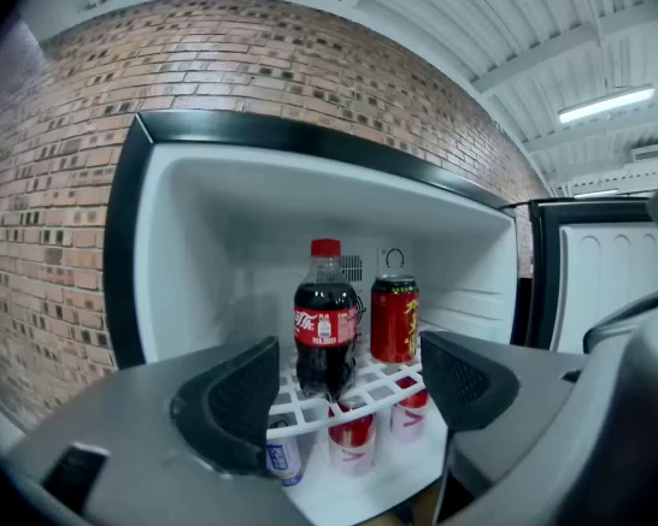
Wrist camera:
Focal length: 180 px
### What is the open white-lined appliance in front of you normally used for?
It is normally used for keeping food and drinks cold.

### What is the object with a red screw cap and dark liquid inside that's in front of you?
a bottle of cola

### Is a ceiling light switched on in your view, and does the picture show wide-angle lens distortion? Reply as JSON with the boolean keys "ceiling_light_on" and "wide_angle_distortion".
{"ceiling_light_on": true, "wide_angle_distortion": true}

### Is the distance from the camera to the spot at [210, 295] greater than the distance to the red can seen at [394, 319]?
No

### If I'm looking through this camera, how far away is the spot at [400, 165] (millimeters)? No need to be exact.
Approx. 106 millimetres

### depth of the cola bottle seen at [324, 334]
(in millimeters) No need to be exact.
Approx. 153 millimetres

